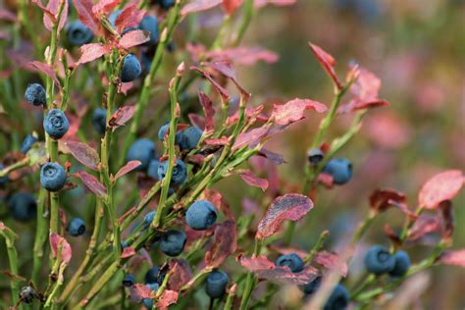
Query: Need to know how long the pink-tinged foliage at pixel (277, 271) is before moving on.
Result: Best guess, 1.8 cm.
Query: What distance is the pink-tinged foliage at pixel (277, 271) from the camera at?
Result: Roughly 30.2 cm from the viewpoint.
